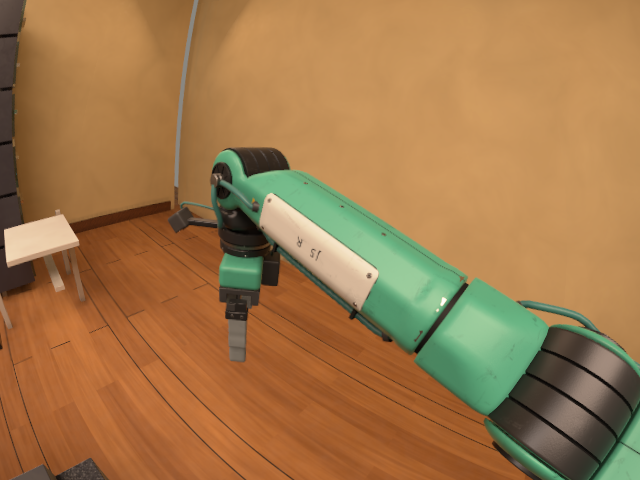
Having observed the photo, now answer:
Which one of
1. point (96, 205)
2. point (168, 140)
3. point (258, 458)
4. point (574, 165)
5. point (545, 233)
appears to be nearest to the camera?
point (258, 458)

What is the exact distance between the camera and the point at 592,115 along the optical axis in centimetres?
93.0

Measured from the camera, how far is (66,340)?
1.09m

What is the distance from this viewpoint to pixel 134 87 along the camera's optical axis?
197.9 centimetres

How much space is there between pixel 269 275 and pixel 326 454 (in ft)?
2.95

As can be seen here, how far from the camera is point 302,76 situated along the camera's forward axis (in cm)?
174.0

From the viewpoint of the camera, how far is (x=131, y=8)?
162.5 centimetres

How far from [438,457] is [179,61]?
123.17 inches

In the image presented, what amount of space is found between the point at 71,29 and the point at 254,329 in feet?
7.79

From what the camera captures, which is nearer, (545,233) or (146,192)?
(545,233)

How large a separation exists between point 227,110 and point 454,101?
1.64 meters

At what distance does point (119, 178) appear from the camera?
86.07 inches

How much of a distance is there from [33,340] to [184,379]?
0.82 metres

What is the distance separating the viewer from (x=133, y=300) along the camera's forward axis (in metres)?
1.48

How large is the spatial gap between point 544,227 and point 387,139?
0.90 metres

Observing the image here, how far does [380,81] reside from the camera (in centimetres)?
148.2

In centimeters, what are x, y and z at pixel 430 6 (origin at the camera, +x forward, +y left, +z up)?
(120.3, -55.3, 116.8)

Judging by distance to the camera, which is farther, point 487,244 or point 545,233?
point 487,244

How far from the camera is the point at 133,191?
2.34 meters

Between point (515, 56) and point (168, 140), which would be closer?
point (515, 56)

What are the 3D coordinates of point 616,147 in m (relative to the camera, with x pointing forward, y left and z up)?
(0.895, -1.294, 0.404)

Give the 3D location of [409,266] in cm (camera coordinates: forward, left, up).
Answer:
(21.8, -6.4, -1.9)

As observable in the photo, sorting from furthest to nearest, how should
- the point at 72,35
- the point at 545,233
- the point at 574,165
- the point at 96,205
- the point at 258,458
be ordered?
the point at 96,205
the point at 72,35
the point at 545,233
the point at 574,165
the point at 258,458
